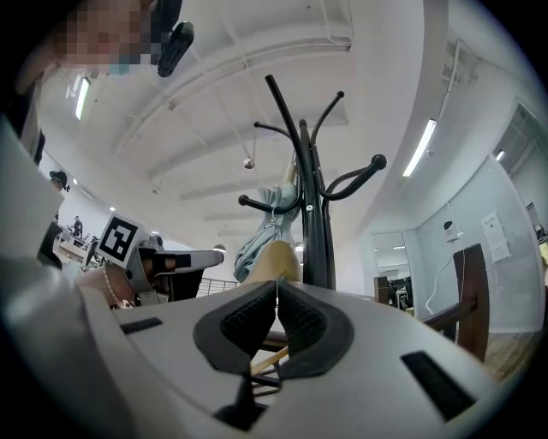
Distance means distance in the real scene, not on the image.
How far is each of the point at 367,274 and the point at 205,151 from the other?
4.553 metres

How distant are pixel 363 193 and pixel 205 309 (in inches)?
84.92

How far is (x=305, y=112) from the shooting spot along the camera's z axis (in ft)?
6.000

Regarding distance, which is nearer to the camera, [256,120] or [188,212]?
[256,120]

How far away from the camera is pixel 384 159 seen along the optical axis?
130 mm

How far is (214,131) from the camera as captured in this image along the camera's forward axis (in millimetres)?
2171

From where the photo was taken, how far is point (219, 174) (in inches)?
126.12

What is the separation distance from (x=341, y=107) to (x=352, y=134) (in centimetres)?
49.6

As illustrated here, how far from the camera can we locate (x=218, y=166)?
9.669 ft

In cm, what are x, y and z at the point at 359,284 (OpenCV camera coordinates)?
(191.9, 153.1, 254.5)

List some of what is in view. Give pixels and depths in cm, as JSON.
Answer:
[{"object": "umbrella", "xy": [264, 231], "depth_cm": 22.0}]

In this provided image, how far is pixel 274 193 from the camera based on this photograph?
0.241 m

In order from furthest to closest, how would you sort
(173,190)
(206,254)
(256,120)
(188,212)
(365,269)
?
(188,212)
(173,190)
(365,269)
(256,120)
(206,254)

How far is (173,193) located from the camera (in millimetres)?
3693

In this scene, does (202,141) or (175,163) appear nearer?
(202,141)

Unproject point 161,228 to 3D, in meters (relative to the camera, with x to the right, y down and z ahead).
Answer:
(-4.501, 0.381, 4.058)

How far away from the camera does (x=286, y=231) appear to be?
0.739 feet

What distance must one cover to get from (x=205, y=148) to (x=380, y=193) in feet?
10.952
